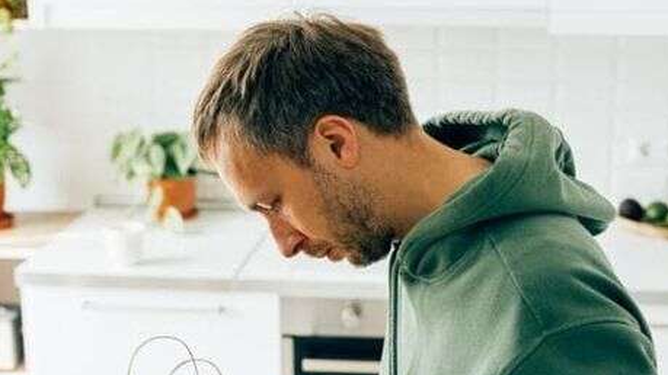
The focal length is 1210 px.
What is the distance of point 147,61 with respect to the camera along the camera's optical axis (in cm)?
319

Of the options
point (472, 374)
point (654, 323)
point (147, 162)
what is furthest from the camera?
point (147, 162)

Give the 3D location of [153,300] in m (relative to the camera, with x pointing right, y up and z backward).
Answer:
(-0.40, -0.25, -2.71)

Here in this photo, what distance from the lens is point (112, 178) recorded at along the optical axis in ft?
10.7

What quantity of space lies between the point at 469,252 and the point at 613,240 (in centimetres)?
161

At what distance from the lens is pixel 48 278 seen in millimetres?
2722

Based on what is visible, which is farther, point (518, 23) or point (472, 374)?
point (518, 23)

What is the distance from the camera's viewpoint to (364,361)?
2.69 m

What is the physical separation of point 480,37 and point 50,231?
1.19m

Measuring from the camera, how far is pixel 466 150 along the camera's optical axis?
1.59 m

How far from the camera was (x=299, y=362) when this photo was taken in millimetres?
2707

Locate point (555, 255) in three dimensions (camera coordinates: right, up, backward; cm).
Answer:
(23, -7, -123)

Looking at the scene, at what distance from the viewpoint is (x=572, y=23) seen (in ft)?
8.78

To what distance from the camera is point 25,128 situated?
3257 millimetres

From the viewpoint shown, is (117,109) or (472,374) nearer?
(472,374)

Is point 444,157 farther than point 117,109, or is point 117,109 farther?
point 117,109

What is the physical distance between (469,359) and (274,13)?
166 cm

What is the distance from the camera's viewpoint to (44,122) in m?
3.25

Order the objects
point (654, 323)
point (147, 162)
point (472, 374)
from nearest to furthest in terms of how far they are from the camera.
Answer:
point (472, 374) → point (654, 323) → point (147, 162)

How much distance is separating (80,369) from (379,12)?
1.06 m

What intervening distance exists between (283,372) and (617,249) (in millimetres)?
817

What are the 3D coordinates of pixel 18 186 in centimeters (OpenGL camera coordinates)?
(-84, 0, -329)

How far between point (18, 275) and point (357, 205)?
1.54 metres
